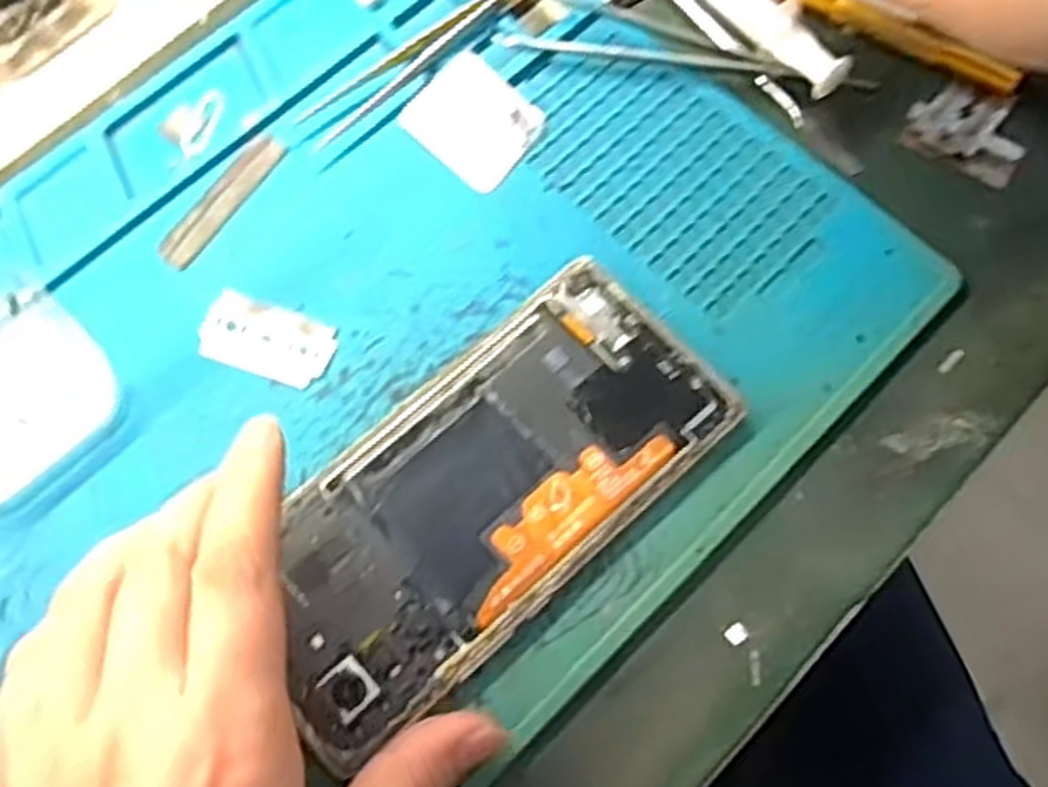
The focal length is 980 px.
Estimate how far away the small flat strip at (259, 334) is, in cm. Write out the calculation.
Edge pixels: (202, 319), (330, 365)
Real size across the line of sight ≈ 4.3 cm
Apparent size = √((330 - 202)² + (365 - 319)²) = 136 px
Depth = focal length · real size / apparent size = 980 · 4.3 / 136 = 31.0 cm
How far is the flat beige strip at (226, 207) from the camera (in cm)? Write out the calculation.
Edge pixels: (275, 139), (167, 265)
Real size across the line of sight ≈ 5.5 cm
Apparent size = √((275 - 167)² + (265 - 139)²) = 166 px
Depth = focal length · real size / apparent size = 980 · 5.5 / 166 = 32.5 cm
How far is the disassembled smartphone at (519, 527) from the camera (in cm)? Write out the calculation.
Edge pixels: (302, 738), (703, 359)
Real size across the line of sight ≈ 16.3 cm
Apparent size = √((703 - 302)² + (738 - 359)²) = 552 px
Depth = focal length · real size / apparent size = 980 · 16.3 / 552 = 28.9 cm
